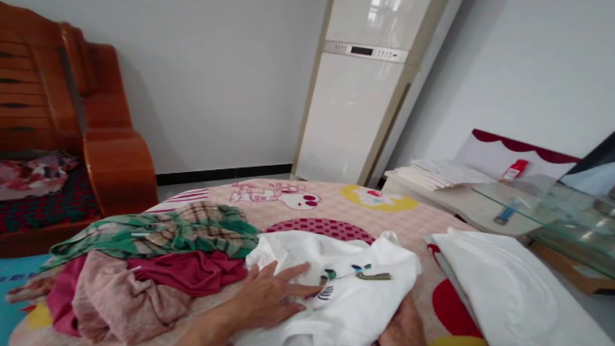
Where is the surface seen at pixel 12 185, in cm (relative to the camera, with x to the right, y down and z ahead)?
(-87.3, 5.2, 86.0)

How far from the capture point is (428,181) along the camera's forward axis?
1132 mm

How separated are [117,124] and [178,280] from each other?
3.384ft

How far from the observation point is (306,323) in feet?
1.151

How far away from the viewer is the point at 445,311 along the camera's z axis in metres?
0.453

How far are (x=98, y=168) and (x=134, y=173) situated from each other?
82 mm

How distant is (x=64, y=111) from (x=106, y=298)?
1.068 meters

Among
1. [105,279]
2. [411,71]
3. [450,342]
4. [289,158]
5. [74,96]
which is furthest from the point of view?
[289,158]

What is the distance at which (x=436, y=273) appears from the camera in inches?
21.39

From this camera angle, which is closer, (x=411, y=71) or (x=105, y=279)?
(x=105, y=279)

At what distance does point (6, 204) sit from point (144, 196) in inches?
14.79

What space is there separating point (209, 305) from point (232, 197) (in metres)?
0.359

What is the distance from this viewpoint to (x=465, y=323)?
0.431 metres

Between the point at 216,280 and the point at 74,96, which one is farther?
the point at 74,96

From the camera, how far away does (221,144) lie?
1.633 meters

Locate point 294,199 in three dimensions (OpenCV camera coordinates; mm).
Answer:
(-36, 92, 755)

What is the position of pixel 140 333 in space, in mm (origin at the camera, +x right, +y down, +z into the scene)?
(-204, 257, 333)

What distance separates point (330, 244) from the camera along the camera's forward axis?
550mm

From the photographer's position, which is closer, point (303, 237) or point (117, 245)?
point (117, 245)

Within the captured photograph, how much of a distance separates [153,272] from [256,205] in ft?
1.073

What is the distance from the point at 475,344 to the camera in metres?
0.399

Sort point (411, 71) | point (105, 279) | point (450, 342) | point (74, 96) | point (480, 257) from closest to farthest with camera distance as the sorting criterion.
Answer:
point (105, 279), point (450, 342), point (480, 257), point (74, 96), point (411, 71)

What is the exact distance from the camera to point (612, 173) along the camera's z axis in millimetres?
1032
